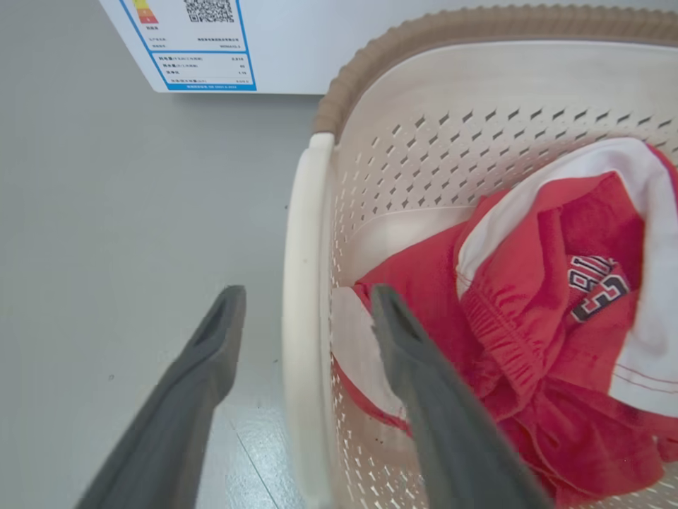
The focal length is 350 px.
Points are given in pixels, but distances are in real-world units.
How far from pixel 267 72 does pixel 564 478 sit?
0.962 ft

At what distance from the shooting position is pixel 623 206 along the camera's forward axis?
19.5cm

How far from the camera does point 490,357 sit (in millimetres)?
177

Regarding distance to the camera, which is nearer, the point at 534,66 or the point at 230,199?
the point at 534,66

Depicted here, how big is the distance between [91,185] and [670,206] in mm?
373

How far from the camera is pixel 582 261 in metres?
0.201

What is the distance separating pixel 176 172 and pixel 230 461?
0.680 feet

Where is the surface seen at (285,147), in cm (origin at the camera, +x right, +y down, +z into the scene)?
(-4.1, -8.3, 26.0)

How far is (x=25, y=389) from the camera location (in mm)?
216

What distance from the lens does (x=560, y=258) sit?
180 millimetres

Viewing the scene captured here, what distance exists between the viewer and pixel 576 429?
185mm

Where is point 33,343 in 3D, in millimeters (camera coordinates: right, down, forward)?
(-215, 64, 223)

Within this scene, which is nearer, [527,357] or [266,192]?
[527,357]

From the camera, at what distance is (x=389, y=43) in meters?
0.127

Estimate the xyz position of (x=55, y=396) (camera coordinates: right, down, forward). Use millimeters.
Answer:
(-192, 97, 216)

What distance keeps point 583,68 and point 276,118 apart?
0.196 meters

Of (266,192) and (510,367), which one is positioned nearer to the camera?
(510,367)

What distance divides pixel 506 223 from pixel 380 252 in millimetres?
79

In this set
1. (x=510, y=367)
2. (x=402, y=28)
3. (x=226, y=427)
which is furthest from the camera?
(x=226, y=427)

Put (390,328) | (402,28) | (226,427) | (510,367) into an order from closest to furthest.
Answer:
(390,328)
(402,28)
(510,367)
(226,427)

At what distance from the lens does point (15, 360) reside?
220 millimetres

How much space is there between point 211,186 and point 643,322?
10.81 inches

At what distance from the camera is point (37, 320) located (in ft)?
0.743
